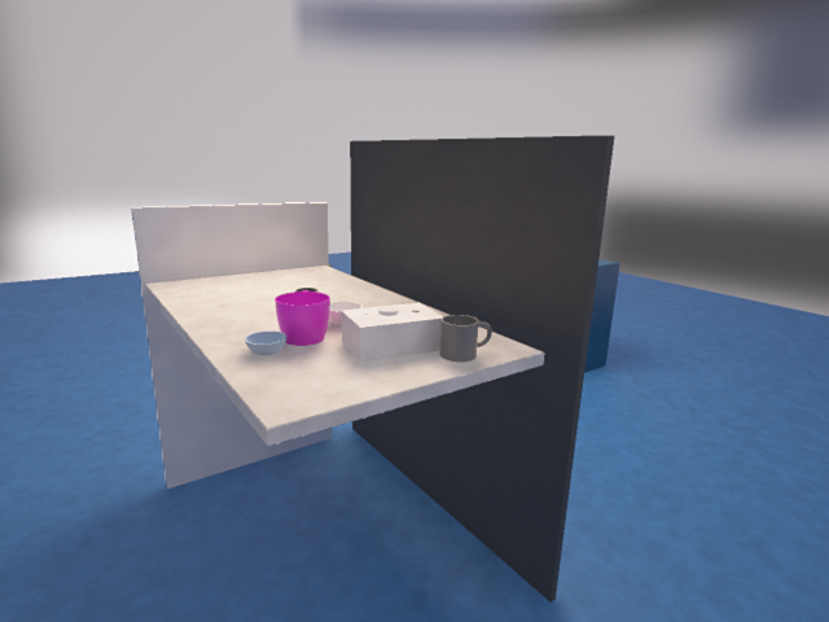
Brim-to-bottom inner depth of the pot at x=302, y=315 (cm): 9 cm
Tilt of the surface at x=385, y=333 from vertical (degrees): 0°
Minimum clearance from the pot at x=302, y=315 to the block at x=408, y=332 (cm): 3 cm
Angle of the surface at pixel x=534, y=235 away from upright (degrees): 0°
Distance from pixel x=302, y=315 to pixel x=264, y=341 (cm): 10 cm
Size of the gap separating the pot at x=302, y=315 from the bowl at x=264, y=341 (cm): 1 cm
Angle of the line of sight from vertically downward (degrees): 74°
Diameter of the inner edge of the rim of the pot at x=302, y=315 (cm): 11 cm
